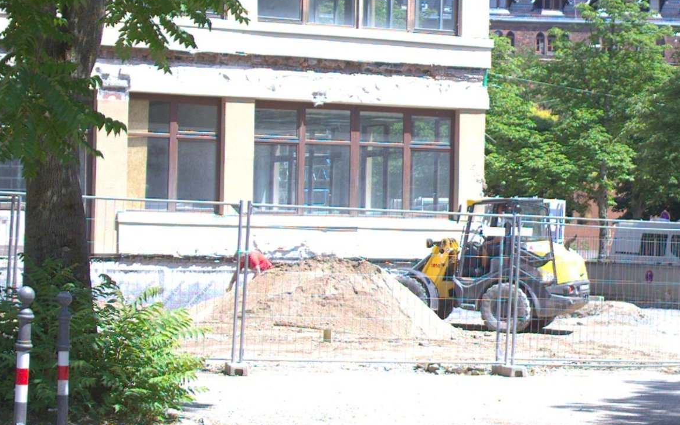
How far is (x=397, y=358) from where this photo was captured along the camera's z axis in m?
27.1

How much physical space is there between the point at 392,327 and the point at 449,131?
43.2 ft

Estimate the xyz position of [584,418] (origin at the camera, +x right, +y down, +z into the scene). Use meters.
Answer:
(2.23, 1.87, 18.29)

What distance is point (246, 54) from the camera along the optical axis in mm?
44041

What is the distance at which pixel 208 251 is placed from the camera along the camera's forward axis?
143 ft

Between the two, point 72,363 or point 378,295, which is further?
point 378,295

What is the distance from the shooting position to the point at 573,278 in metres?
36.2

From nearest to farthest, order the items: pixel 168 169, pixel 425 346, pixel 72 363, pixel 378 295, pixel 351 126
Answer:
pixel 72 363, pixel 425 346, pixel 378 295, pixel 351 126, pixel 168 169

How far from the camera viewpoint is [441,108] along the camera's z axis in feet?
152

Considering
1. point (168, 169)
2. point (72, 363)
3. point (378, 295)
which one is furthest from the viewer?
point (168, 169)

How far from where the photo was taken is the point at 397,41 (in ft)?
149

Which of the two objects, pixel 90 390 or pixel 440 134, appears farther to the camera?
pixel 440 134

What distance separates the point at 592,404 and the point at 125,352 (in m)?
6.53

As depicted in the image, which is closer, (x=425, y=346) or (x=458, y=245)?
(x=425, y=346)

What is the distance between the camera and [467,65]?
46.4 metres

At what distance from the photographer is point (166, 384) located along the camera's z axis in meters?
15.1

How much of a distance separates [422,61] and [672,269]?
519 inches

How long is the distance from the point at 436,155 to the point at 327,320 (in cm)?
1286

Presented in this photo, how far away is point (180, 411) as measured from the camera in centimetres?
1513

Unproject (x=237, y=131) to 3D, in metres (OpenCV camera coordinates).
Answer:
(-2.25, -1.76, 44.19)

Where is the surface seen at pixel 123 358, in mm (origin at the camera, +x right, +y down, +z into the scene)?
(-1636, 1100, 15302)

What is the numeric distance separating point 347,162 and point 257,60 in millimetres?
3187

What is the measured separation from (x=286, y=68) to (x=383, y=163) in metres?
8.05
